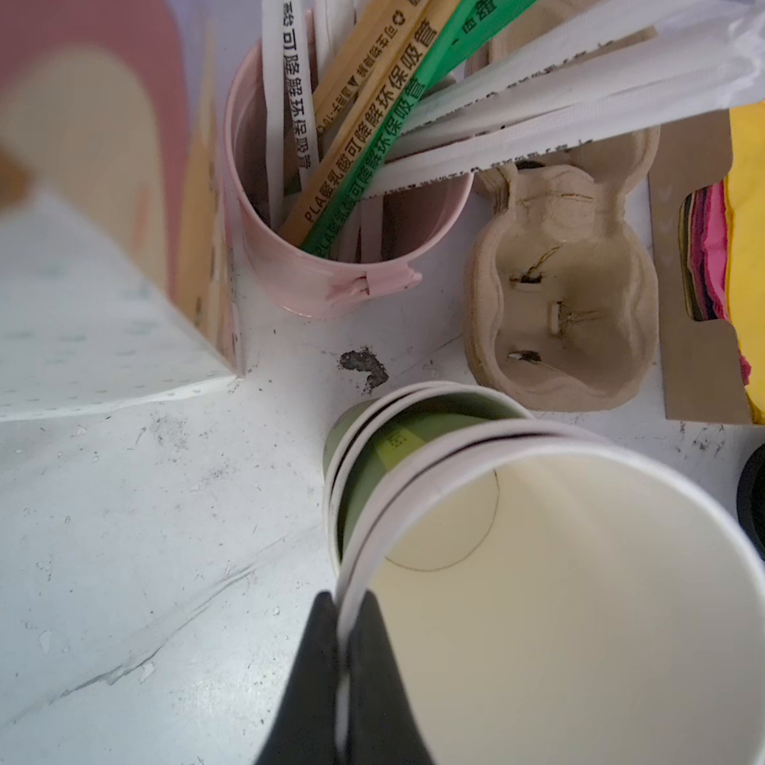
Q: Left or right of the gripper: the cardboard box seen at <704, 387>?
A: From what I can see, right.
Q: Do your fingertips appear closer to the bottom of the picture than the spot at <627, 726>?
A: No.
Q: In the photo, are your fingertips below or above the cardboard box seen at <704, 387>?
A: The fingertips appear below the cardboard box seen at <704, 387> in the photo.
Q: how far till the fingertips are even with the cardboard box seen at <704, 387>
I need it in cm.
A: That'd be 18.7 centimetres.
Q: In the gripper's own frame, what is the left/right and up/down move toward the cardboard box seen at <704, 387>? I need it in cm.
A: It's 23.6 centimetres right and 5.0 centimetres down in the gripper's frame.
